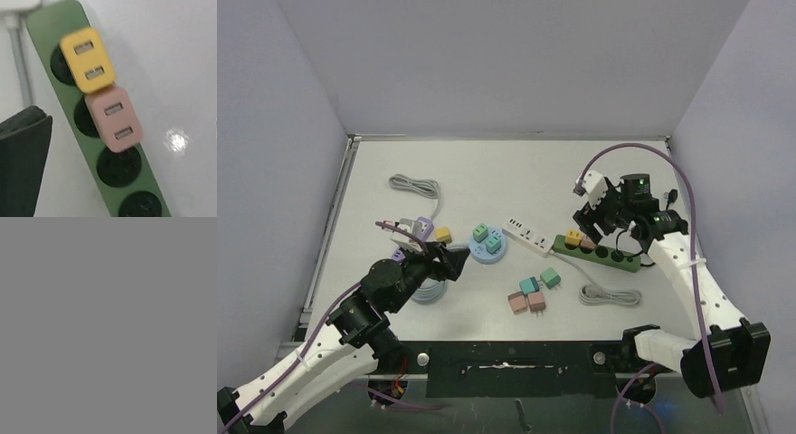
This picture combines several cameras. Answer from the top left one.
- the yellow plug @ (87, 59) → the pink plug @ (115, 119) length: 4.4 centimetres
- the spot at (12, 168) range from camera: 11.3 centimetres
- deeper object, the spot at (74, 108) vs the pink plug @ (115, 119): the spot at (74, 108)
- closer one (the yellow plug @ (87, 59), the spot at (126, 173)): the yellow plug @ (87, 59)
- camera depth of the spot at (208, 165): 34.7 centimetres
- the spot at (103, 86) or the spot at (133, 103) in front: the spot at (103, 86)
